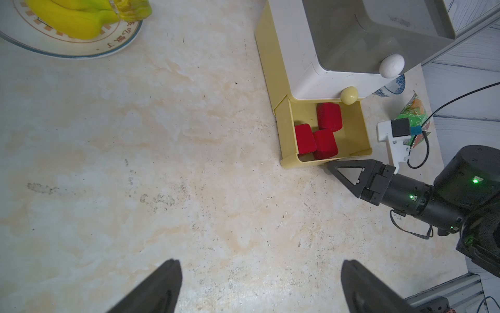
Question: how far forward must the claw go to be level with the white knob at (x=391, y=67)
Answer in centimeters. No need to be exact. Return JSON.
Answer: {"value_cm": 21}

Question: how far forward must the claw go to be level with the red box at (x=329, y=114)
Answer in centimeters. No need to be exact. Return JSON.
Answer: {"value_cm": 32}

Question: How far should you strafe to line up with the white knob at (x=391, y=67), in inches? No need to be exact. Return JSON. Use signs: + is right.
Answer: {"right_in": 7}

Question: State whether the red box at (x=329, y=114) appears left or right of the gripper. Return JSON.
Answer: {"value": "right"}

